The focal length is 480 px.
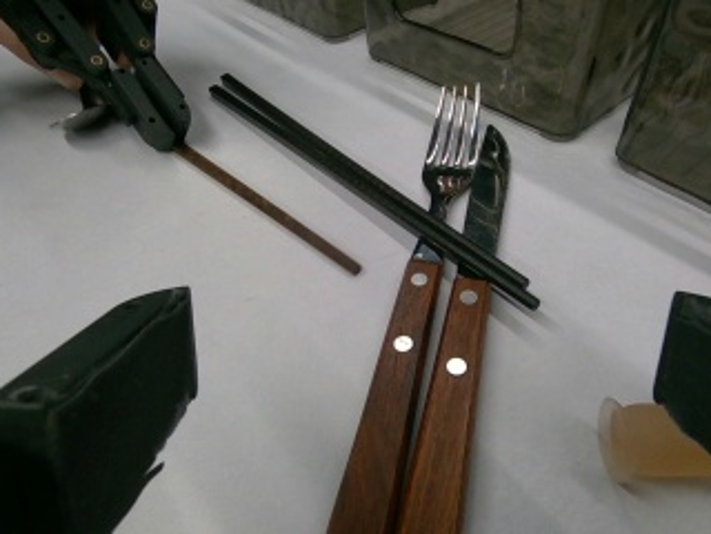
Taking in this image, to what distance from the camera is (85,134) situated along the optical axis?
0.943 ft

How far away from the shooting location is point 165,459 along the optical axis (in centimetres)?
14.7

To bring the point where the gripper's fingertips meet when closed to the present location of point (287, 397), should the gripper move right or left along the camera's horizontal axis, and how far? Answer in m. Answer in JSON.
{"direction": "left", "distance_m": 0.035}

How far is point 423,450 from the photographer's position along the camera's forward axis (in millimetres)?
127

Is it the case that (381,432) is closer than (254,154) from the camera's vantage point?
Yes

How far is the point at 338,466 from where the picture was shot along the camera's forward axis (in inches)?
5.45

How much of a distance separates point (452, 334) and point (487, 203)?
69mm

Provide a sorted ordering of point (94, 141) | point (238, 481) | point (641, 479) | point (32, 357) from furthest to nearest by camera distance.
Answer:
1. point (94, 141)
2. point (32, 357)
3. point (238, 481)
4. point (641, 479)

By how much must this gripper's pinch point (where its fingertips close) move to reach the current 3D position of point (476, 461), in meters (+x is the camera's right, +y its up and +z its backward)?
(0.020, -0.048, -0.022)

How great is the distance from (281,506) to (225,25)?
35.5cm

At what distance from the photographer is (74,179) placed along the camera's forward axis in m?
0.26

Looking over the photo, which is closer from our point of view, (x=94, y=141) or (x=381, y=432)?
(x=381, y=432)

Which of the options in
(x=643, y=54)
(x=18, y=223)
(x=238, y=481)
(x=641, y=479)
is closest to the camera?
(x=641, y=479)

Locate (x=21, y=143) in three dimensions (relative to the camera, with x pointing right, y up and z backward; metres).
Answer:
(-0.197, 0.073, -0.291)

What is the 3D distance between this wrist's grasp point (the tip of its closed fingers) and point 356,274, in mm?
75

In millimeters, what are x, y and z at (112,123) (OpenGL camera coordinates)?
(-144, 85, -292)

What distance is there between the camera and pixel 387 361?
0.483 feet

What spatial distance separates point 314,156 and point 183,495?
15.4 centimetres

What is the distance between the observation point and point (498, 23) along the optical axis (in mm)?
224

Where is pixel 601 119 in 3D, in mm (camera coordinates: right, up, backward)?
(119, 72, -229)

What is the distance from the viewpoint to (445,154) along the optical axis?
22.1 centimetres

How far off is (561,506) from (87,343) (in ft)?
0.39

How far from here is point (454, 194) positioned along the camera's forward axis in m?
0.20

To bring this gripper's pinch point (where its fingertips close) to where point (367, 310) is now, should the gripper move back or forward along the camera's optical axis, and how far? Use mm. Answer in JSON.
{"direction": "forward", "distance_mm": 62}

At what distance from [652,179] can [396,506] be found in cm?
16.8

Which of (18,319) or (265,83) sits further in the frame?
(265,83)

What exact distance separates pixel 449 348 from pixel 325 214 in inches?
3.53
